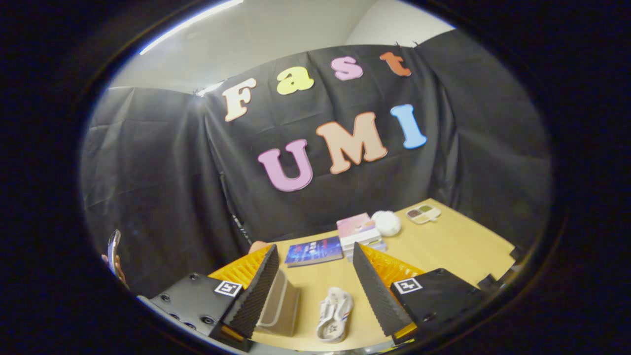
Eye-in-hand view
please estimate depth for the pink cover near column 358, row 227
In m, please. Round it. Around 0.69 m.
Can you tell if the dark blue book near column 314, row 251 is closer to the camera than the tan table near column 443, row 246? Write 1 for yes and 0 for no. 0
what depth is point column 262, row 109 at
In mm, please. About 880 mm.
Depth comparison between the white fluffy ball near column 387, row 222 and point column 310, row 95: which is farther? Looks like point column 310, row 95.
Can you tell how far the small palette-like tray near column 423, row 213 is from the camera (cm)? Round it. The camera is 73 cm from the small palette-like tray near column 423, row 213.
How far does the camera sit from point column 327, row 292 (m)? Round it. The depth is 0.43 m.
